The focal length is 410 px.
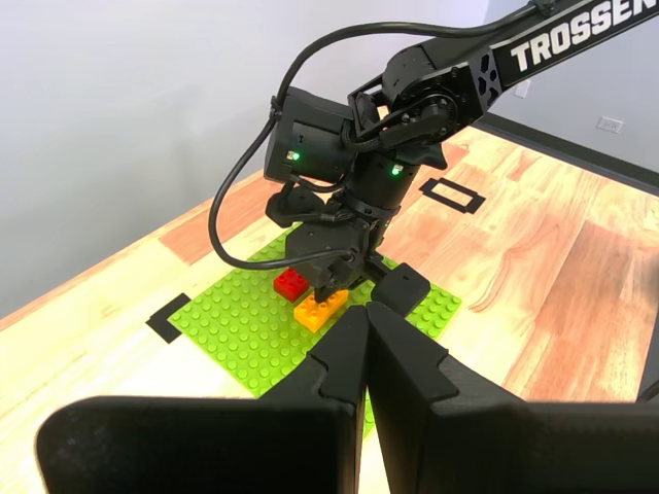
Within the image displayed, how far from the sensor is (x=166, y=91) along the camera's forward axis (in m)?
1.045

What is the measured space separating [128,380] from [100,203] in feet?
2.571

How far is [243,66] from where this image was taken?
1203 mm

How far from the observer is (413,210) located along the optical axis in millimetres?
636

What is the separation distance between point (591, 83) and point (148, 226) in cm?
244.7

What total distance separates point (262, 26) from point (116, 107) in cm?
49.3

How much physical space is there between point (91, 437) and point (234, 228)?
1.845 ft

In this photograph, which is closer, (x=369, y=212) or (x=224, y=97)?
(x=369, y=212)

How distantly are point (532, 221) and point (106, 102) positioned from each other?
93.9 cm

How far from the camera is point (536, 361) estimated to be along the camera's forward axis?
0.448m

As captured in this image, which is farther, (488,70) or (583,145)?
(583,145)

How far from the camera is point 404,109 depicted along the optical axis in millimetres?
310

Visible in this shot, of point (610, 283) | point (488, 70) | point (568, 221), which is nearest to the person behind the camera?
point (488, 70)

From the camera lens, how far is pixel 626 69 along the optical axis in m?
2.126

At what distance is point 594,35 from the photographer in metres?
0.292

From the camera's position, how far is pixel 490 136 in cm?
82.8

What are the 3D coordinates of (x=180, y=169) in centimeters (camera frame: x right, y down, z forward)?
(-43.5, -22.9, 120.5)

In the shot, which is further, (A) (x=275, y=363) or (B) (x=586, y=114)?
(B) (x=586, y=114)

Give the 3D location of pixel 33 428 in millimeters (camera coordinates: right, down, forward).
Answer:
(-272, 169, 372)

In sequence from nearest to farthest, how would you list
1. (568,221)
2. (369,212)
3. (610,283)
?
(369,212) → (610,283) → (568,221)

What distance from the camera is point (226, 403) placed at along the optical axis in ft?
0.114

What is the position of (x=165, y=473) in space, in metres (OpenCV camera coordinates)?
(-0.015, 0.021, 0.037)

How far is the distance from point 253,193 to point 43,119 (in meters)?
0.559
